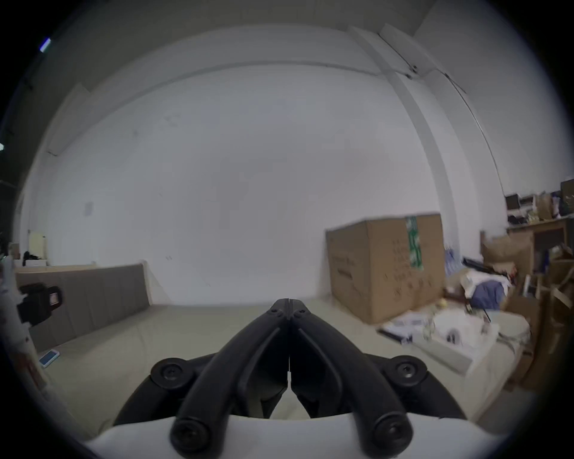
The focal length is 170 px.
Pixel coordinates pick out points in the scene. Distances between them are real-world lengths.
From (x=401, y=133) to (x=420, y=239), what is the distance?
1676 mm

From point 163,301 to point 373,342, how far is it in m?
1.451

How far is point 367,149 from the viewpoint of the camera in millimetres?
1433

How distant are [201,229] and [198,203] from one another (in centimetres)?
20.7

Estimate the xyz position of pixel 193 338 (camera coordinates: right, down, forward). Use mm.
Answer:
(-429, 500, 604)

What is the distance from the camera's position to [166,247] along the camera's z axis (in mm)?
1126

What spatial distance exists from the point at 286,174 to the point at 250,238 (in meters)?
0.568

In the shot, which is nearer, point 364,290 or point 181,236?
point 364,290

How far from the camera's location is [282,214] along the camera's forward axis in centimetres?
125.8

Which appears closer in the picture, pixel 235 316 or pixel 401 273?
pixel 401 273

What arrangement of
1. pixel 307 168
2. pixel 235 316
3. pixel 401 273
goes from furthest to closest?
pixel 307 168, pixel 235 316, pixel 401 273

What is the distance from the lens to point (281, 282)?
1.201 metres

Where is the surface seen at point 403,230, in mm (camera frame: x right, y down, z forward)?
(553, 2, 685)

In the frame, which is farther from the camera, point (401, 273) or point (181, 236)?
point (181, 236)

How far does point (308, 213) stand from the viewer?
1282 mm

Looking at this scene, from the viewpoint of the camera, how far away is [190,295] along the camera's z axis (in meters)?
1.108

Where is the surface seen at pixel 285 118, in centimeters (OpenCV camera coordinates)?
(-1.2, -103.6, 137.0)

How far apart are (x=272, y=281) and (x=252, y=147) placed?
108.1cm

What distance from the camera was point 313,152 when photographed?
135.3 cm

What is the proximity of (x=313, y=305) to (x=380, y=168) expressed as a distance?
1373 mm

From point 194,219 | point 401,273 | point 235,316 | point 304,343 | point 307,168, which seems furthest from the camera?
point 307,168

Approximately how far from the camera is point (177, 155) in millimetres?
1220

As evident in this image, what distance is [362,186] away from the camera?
1369mm
